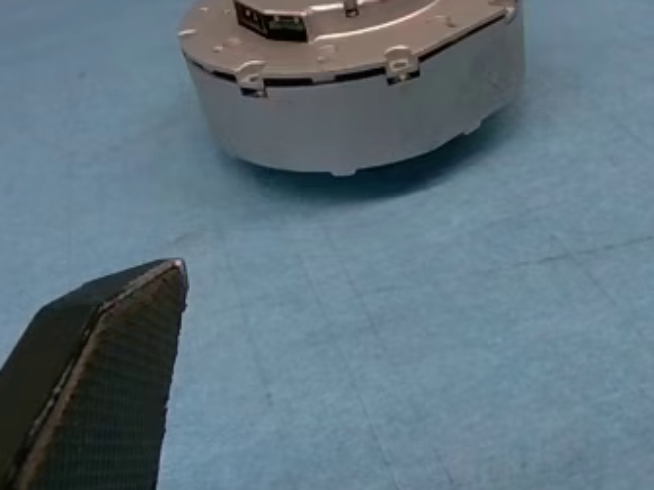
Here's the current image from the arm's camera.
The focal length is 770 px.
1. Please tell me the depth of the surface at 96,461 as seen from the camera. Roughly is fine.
3 inches
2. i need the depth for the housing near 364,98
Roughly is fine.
7 inches
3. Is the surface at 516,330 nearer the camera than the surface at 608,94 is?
yes
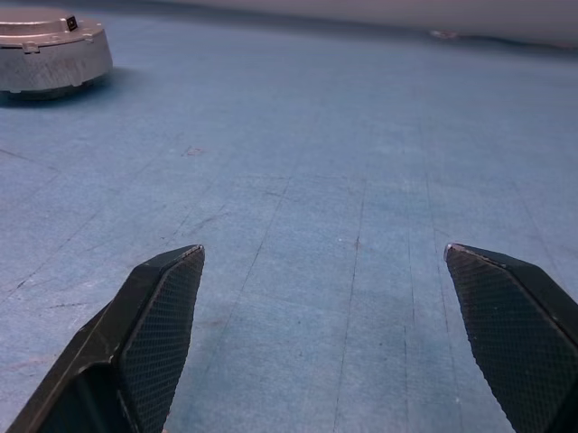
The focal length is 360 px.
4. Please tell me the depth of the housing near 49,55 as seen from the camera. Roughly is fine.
9 inches
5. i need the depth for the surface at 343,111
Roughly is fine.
10 inches
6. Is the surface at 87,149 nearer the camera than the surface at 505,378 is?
no
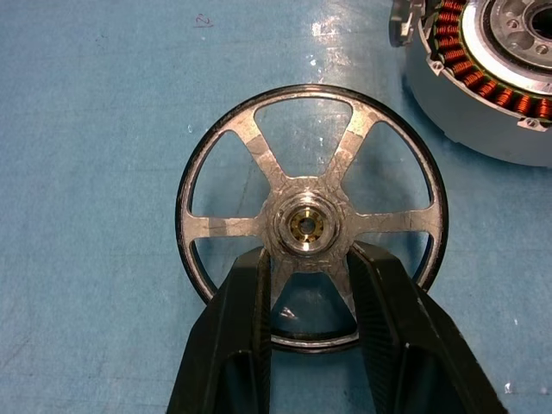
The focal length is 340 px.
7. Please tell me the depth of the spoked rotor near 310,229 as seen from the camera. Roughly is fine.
4 inches
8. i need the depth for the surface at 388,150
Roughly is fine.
5 inches
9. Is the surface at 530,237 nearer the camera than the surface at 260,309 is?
no
